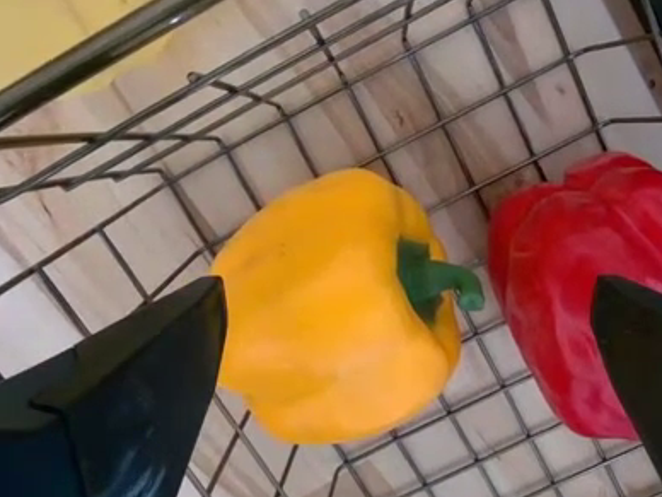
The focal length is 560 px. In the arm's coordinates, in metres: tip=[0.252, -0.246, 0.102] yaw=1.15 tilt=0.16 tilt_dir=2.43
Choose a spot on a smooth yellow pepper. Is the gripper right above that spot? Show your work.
Smooth yellow pepper: at (325, 299)
Where the gripper would land: (395, 255)
Gap right in the image ≈ -0.018 m
Gap up in the image ≈ -0.010 m
Image right, in the arm's axes = (cos(yaw), sin(yaw)) = (cos(1.15), sin(1.15)) = (0.408, 0.913)
Image up, in the arm's axes = (-sin(yaw), cos(yaw)) = (-0.913, 0.408)
Move = gap right * image right + gap up * image up = -0.018 * (0.408, 0.913) + (-0.010) * (-0.913, 0.408) = (0.002, -0.021) m
New position = tip + move = (0.252, -0.246) + (0.002, -0.021) = (0.254, -0.267) m
Distance to move = sqrt(0.002^2 + (-0.021)^2) = 0.021 m
Lined up (within 0.02 m)? 0.021 >= 0.02, so no
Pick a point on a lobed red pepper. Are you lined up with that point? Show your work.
Lobed red pepper: at (618, 222)
Where the gripper would land: (395, 255)
Gap right in the image ≈ 0.062 m
Gap up in the image ≈ 0.005 m
Image right, in the arm's axes = (cos(yaw), sin(yaw)) = (cos(1.15), sin(1.15)) = (0.408, 0.913)
Image up, in the arm's axes = (-sin(yaw), cos(yaw)) = (-0.913, 0.408)
Move = gap right * image right + gap up * image up = 0.062 * (0.408, 0.913) + 0.005 * (-0.913, 0.408) = (0.021, 0.059) m
New position = tip + move = (0.252, -0.246) + (0.021, 0.059) = (0.273, -0.187) m
Distance to move = sqrt(0.021^2 + 0.059^2) = 0.063 m
Lined up (within 0.02 m)? 0.063 >= 0.02, so no
